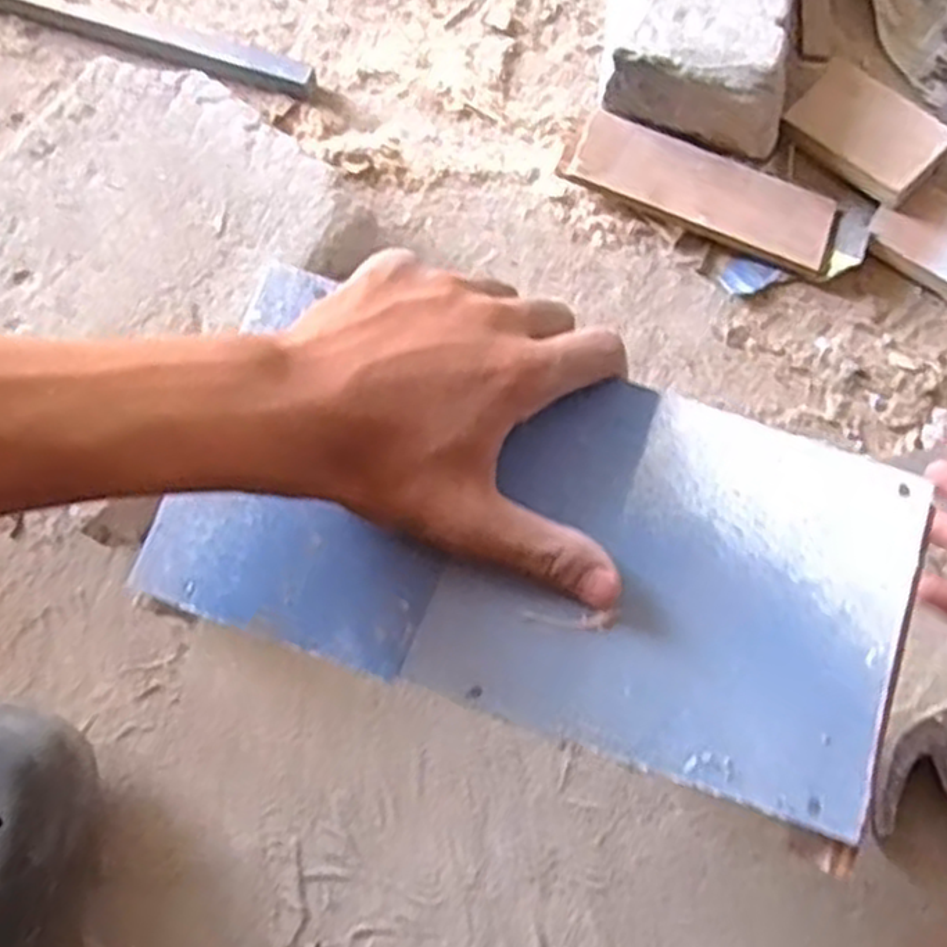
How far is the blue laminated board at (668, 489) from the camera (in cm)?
35.8
